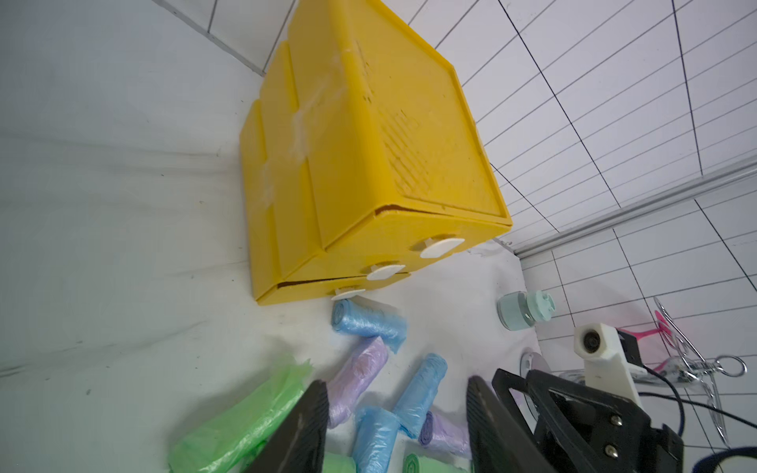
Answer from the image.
To line the gripper up with the green roll located at column 232, row 436 in its own frame, it must move 14.0 cm down.
To line the gripper up with the light blue crinkly plastic roll located at column 377, row 422 in its own frame, it must move 22.7 cm down.
The green roll located at column 232, row 436 lies to the gripper's left.
The lateral move that lines the hand up with the light blue crinkly plastic roll located at column 377, row 422 is 1.5 cm left.
